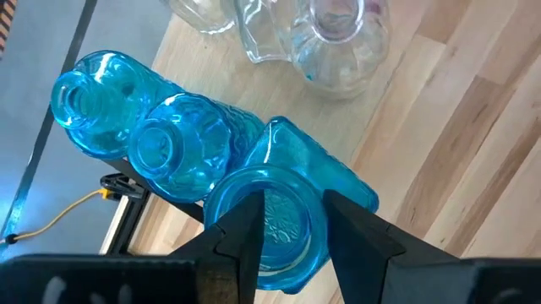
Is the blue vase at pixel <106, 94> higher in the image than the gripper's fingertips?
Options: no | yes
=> yes
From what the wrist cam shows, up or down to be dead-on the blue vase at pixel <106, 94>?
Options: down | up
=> up
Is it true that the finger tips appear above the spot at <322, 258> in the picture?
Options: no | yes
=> yes
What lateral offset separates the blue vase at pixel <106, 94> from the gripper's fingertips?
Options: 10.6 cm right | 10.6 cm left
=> 10.6 cm left
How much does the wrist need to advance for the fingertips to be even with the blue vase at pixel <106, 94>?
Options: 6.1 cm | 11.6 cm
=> 6.1 cm
